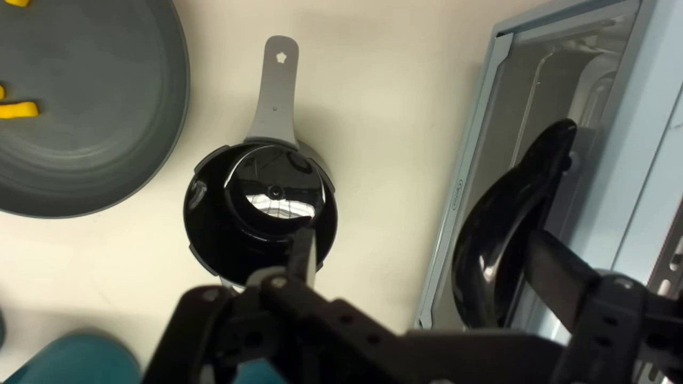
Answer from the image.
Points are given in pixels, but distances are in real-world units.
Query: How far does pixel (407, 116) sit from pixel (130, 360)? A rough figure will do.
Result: Roughly 37 cm
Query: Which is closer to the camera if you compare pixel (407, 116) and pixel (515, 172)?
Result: Pixel (515, 172)
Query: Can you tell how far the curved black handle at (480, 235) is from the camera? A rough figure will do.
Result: Roughly 18 cm
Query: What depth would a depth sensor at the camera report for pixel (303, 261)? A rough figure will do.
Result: Roughly 13 cm
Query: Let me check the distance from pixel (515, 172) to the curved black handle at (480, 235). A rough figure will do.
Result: Roughly 3 cm
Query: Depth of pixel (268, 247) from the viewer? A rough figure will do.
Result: Roughly 36 cm
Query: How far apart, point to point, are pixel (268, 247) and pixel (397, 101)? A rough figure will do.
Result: Roughly 18 cm
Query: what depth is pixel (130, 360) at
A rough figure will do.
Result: Roughly 40 cm
